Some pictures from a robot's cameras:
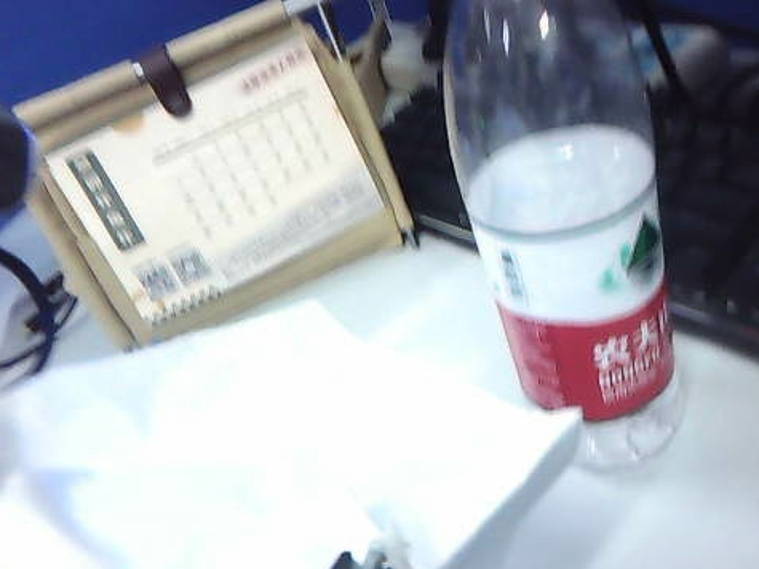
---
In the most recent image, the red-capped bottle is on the right.
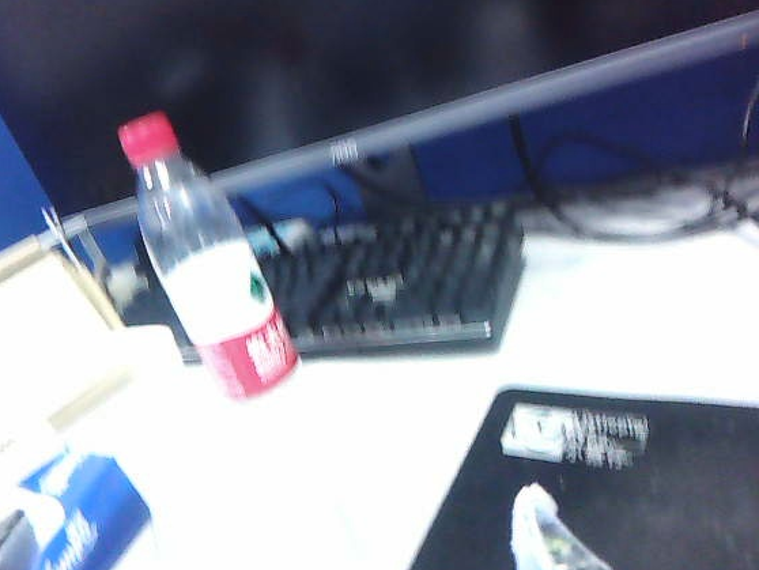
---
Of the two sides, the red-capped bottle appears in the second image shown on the left.
